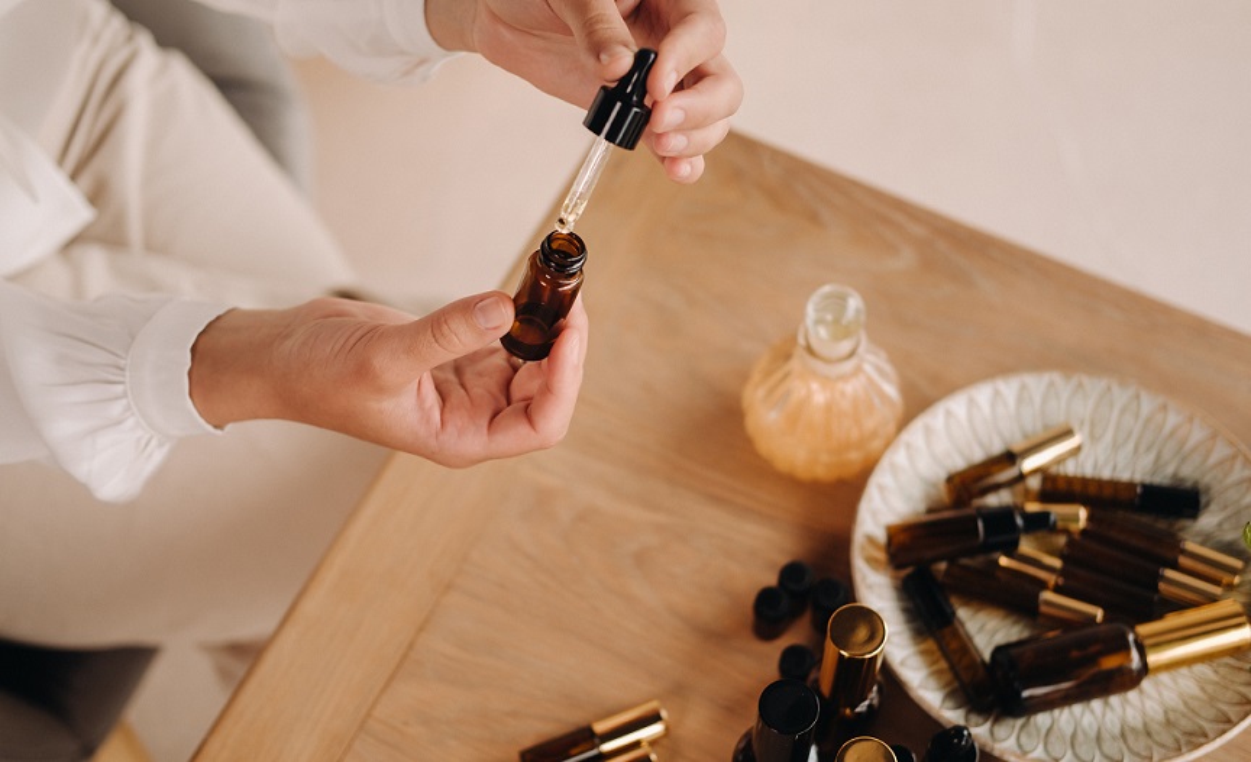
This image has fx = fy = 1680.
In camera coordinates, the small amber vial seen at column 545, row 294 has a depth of 68 cm.
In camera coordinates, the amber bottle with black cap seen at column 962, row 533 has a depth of 71 cm.
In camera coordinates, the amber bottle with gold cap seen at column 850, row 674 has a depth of 63 cm.
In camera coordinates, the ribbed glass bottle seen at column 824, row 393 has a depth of 75 cm.
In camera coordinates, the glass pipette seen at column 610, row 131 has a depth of 65 cm.
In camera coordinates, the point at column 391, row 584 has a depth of 75 cm.
